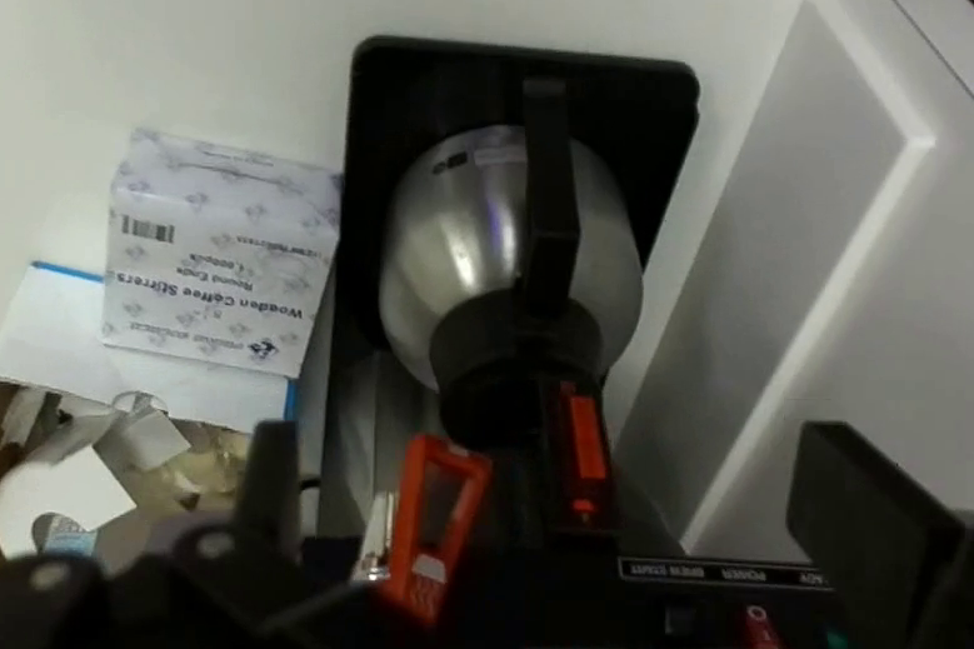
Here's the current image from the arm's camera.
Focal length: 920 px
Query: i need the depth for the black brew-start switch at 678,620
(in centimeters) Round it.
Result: Approx. 31 cm.
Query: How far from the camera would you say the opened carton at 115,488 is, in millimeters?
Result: Approx. 719 mm.
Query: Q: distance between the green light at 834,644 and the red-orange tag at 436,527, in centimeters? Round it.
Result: Approx. 15 cm.
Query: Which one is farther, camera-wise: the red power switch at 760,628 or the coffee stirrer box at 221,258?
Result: The coffee stirrer box.
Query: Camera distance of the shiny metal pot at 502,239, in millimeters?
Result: Approx. 519 mm.
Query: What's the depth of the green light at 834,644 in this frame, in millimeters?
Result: Approx. 313 mm.
